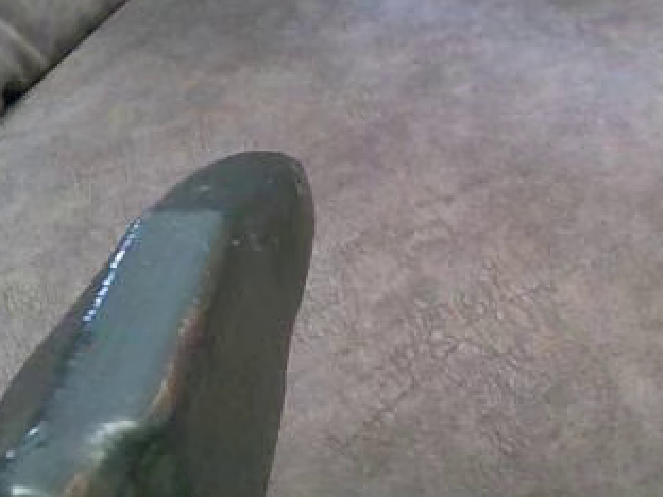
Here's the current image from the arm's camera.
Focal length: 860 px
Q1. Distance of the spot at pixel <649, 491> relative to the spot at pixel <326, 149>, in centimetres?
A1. 17.9 cm.

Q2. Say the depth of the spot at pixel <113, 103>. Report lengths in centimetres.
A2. 40.7 cm.

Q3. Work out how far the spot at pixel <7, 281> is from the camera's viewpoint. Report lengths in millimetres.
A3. 337 mm.

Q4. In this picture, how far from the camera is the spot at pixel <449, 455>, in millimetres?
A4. 286 mm.

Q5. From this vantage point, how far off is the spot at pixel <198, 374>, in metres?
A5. 0.062 m.

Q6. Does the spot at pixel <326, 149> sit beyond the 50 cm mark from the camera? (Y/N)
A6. N.

